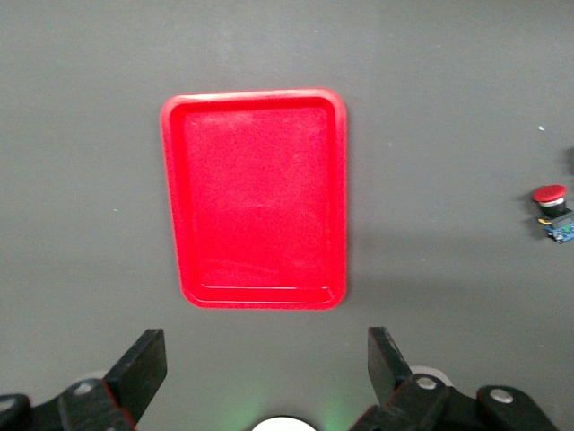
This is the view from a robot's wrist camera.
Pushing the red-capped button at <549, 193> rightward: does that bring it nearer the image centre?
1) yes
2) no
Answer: 2
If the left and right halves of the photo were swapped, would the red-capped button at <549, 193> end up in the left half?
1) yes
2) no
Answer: 1
